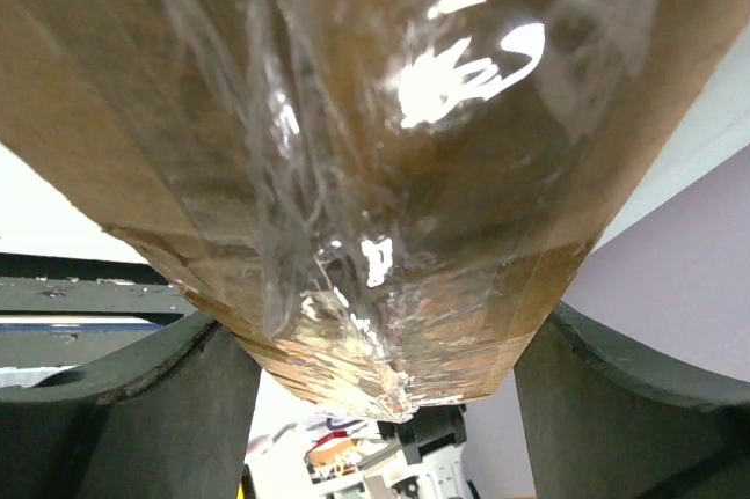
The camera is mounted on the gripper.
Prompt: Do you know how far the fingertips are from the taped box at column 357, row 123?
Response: The gap from the gripper tips to the taped box at column 357, row 123 is around 4.1 inches.

